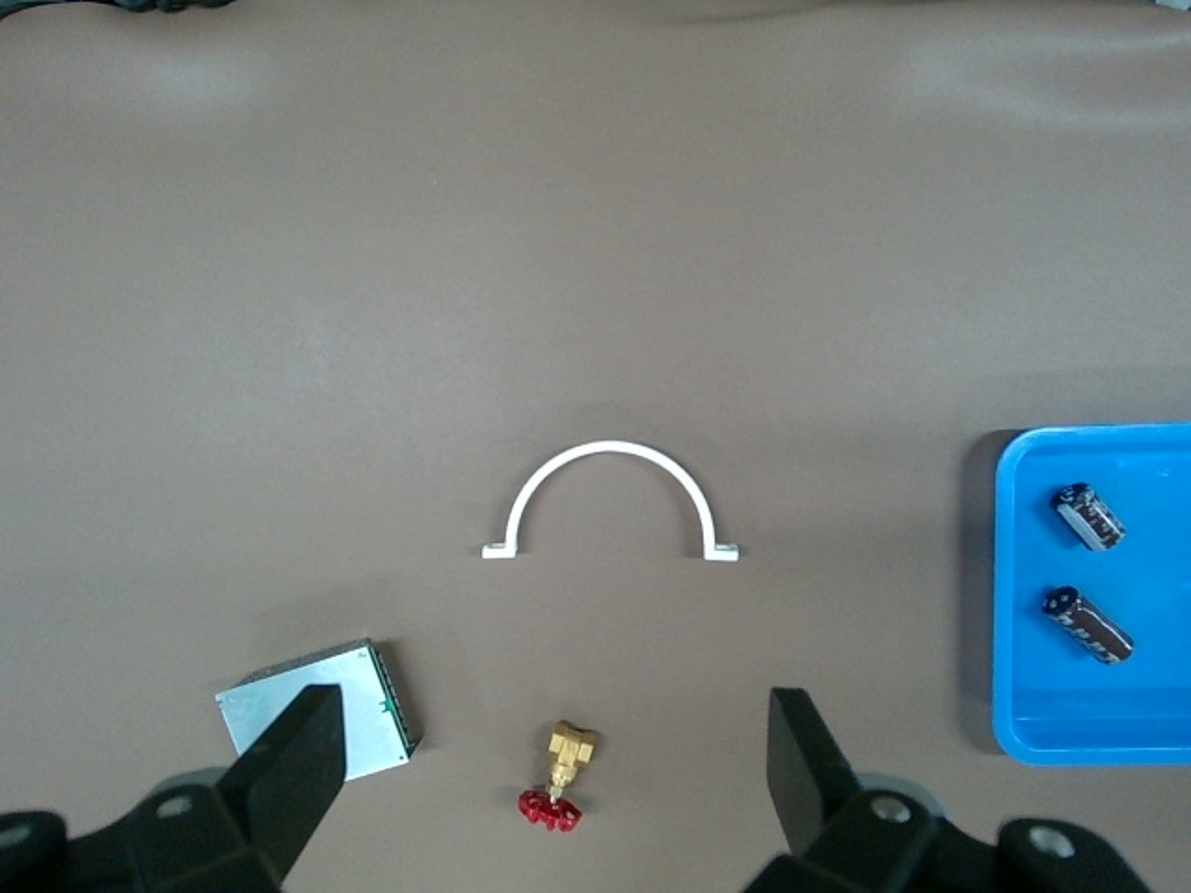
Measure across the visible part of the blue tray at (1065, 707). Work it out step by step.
True size: about 25.8 cm
Edges: (1091, 426), (1091, 763)
Size in pixels = 763 - 426 = 337 px
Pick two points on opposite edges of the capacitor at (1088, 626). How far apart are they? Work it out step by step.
True size: about 7.4 cm
Edges: (1050, 592), (1125, 659)
Size in pixels = sqrt((1125 - 1050)^2 + (659 - 592)^2) = 101 px
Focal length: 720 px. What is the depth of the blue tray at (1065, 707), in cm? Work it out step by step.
Distance = focal length * true size / size in pixels = 720 * 25.8 / 337 = 55.1 cm
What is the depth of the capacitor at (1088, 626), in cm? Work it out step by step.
Distance = focal length * true size / size in pixels = 720 * 7.4 / 101 = 52.8 cm
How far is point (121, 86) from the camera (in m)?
0.568
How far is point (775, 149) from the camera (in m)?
0.557
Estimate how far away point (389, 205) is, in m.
0.569
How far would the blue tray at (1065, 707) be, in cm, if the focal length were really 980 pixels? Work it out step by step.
Distance = focal length * true size / size in pixels = 980 * 25.8 / 337 = 75.0 cm
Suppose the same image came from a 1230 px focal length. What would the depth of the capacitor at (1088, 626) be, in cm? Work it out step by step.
Distance = focal length * true size / size in pixels = 1230 * 7.4 / 101 = 90.1 cm
